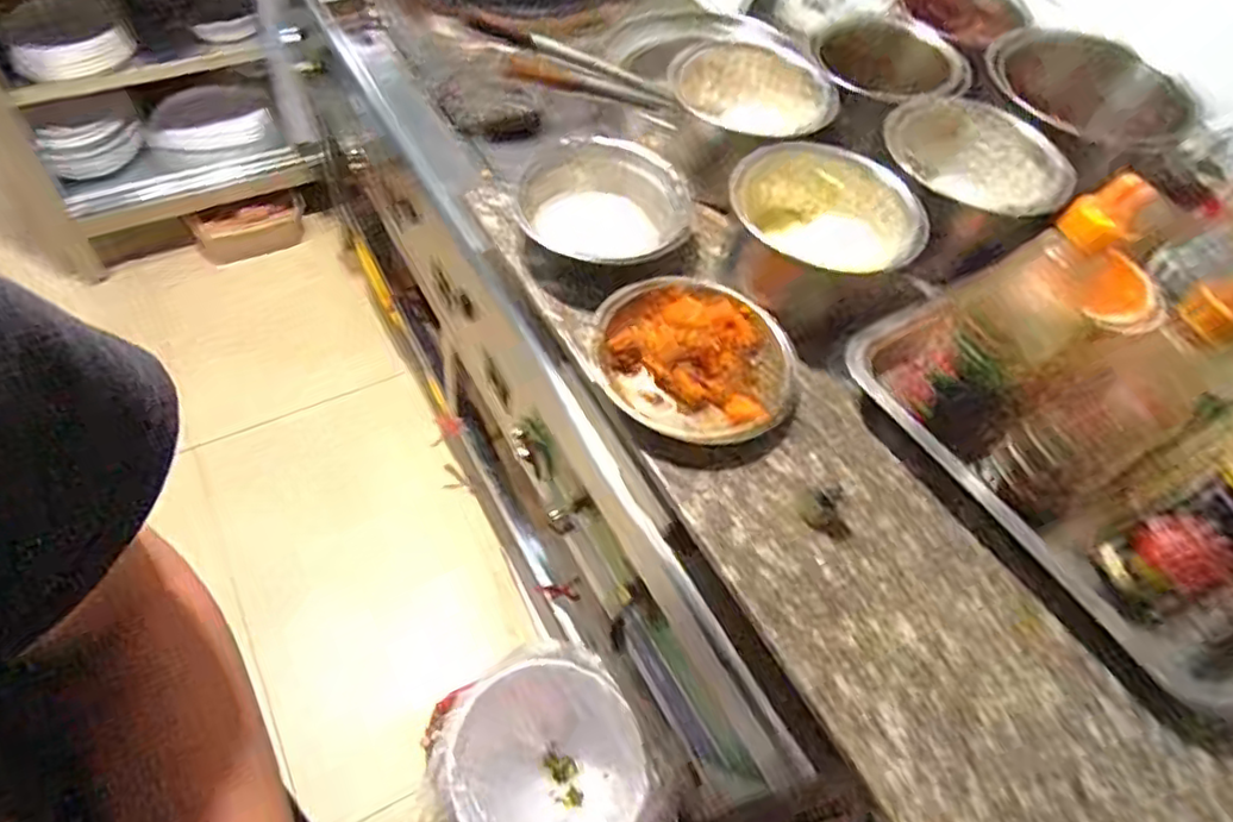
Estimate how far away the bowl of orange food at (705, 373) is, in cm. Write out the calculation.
Edge pixels: (590, 358), (795, 358)
Actual size ≈ 18.2 cm
Size in the image = 795 − 590 = 205 px
Focal length ≈ 740 px
Distance from the camera = focal length × actual size / size in the image = 740 × 18.2 / 205 = 65.7 cm
